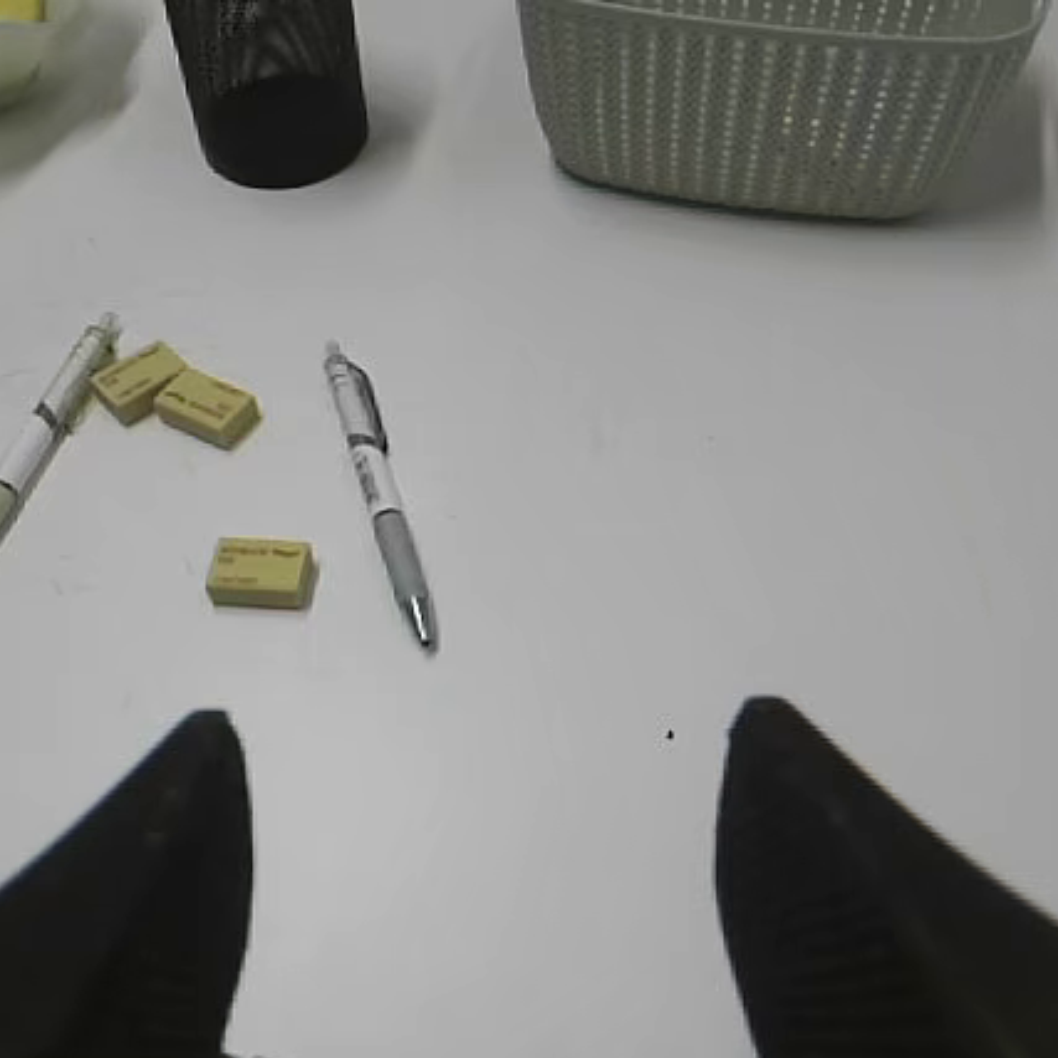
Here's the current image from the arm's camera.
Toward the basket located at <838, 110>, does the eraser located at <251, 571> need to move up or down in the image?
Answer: Up
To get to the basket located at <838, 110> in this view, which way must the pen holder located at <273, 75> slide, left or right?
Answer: Right
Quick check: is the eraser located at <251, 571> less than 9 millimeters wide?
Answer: No
